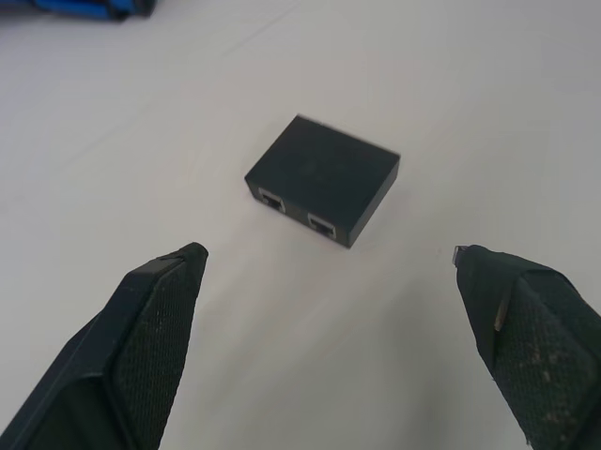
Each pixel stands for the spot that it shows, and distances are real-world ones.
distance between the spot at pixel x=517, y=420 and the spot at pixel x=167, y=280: 7.5 cm.
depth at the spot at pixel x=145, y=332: 6.5 cm.
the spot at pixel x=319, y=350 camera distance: 14.2 cm.
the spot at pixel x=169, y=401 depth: 7.5 cm.
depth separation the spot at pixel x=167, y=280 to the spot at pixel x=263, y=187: 9.5 cm.
